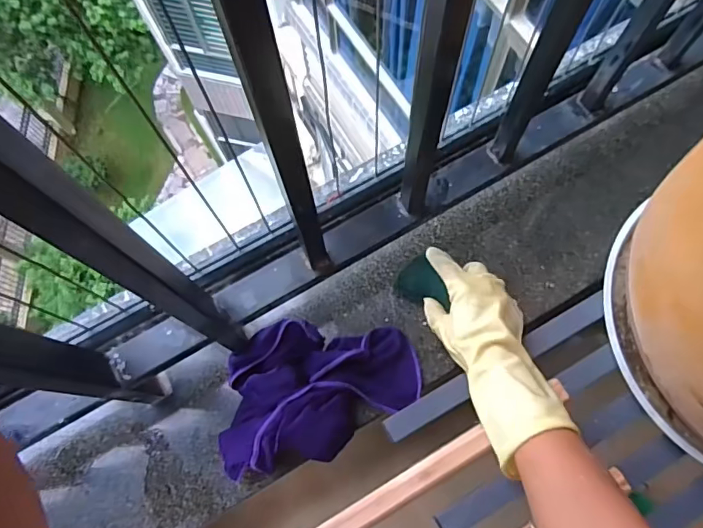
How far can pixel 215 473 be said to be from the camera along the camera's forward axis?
0.556m

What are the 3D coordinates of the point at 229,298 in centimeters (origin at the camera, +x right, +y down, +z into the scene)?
(-12.8, 3.8, 51.5)

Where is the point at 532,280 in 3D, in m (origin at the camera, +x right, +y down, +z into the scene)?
(0.232, 0.022, 0.617)

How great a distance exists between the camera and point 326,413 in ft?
1.771

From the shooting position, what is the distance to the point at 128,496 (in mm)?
547

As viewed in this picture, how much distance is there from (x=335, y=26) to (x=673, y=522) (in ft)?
8.729

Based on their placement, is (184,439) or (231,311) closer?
(231,311)

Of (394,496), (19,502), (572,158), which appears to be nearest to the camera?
(19,502)

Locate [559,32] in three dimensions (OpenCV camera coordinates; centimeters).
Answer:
(16.3, -18.0, 38.6)

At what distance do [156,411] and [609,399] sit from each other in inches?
20.63

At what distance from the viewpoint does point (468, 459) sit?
19.40 inches

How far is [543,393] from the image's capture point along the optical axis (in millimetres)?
468

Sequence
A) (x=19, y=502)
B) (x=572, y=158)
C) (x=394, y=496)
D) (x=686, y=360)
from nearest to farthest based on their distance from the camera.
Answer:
(x=19, y=502) → (x=686, y=360) → (x=394, y=496) → (x=572, y=158)

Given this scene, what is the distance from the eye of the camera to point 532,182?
0.652 meters

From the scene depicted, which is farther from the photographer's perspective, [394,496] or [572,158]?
[572,158]

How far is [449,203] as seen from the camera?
54.4 cm

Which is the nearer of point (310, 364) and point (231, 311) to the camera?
point (231, 311)

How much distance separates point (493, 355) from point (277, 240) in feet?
0.975

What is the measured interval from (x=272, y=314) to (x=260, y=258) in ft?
0.241

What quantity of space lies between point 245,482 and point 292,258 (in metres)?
0.264

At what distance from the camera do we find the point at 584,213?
2.090ft

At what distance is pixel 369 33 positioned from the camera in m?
2.513

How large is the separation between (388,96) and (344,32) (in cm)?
40.4
